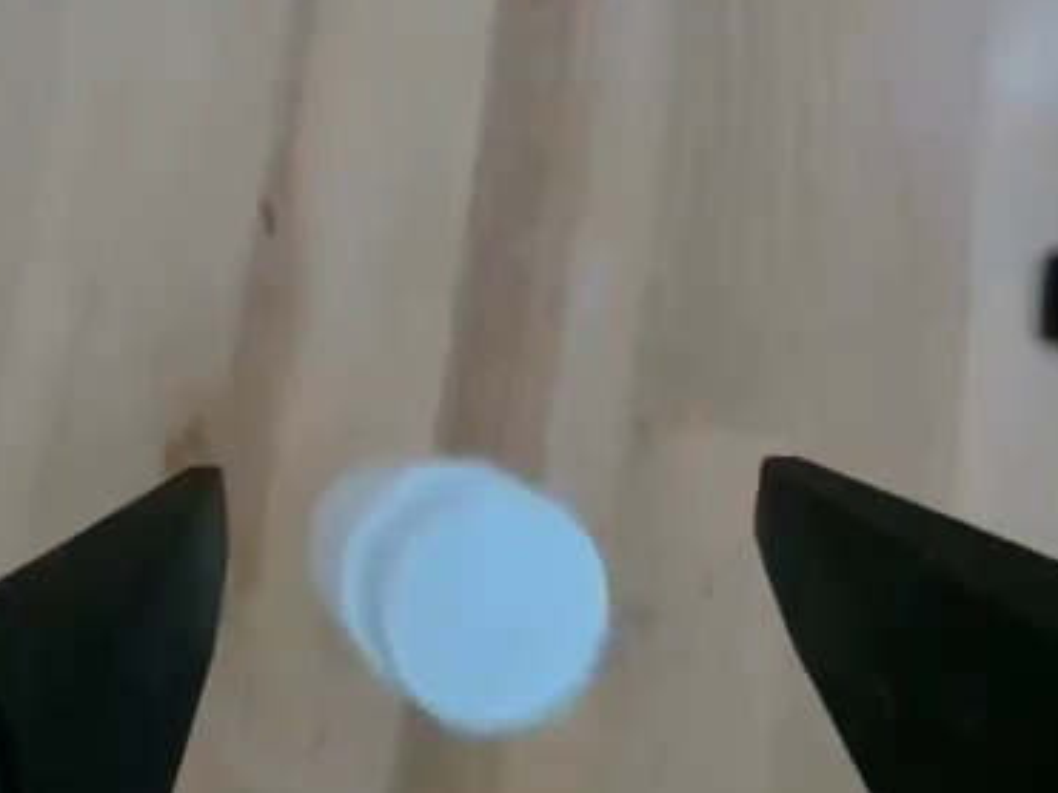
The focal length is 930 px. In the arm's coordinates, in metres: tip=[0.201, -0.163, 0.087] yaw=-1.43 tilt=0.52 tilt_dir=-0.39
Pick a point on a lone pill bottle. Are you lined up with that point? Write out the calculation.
Lone pill bottle: pixel (460, 597)
Where the gripper would land: (315, 455)
Error right in the image ≈ 0.009 m
Error up in the image ≈ -0.020 m
Image right, in the arm's axes = (cos(yaw), sin(yaw)) = (cos(-1.43), sin(-1.43)) = (0.140, -0.990)
Image up, in the arm's axes = (-sin(yaw), cos(yaw)) = (0.990, 0.140)
Move = error right × image right + error up × image up = 0.009 × (0.140, -0.990) + (-0.020) × (0.990, 0.140) = (-0.019, -0.012) m
Goal = tip + move = (0.201, -0.163) + (-0.019, -0.012) = (0.182, -0.175) m
Distance to move = √((-0.019)² + (-0.012)²) = 0.022 m
Lined up (within 0.02 m)? 0.022 ≥ 0.02, so no
